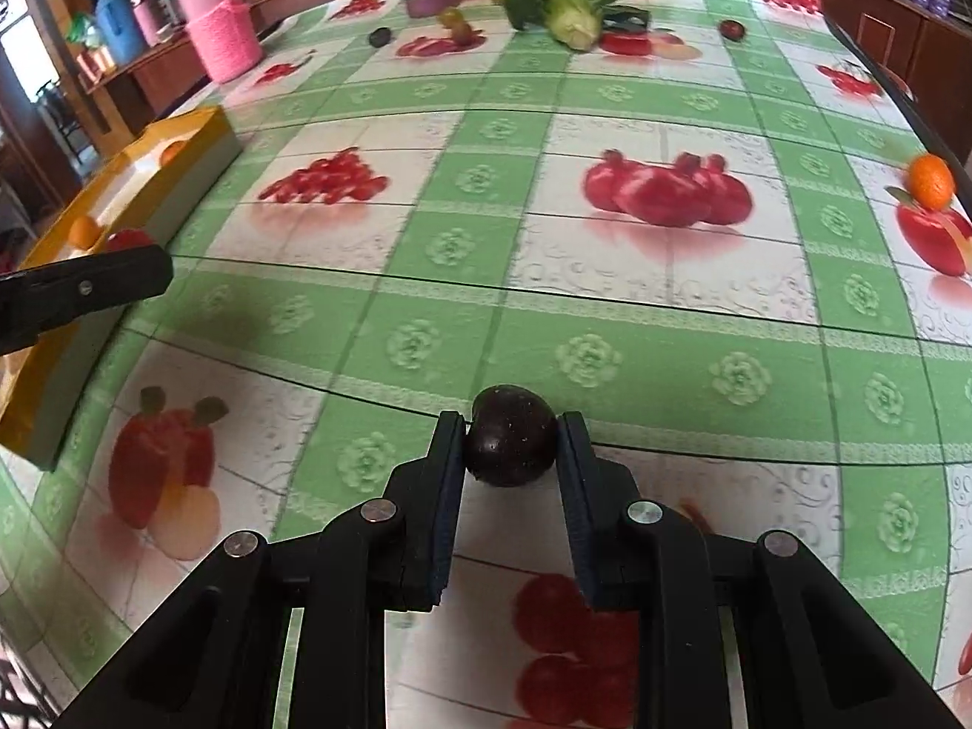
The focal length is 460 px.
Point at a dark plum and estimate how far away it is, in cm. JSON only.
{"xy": [511, 434], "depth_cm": 10.9}
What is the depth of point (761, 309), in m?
0.16
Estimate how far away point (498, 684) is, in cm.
10.0
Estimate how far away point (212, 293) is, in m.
0.21
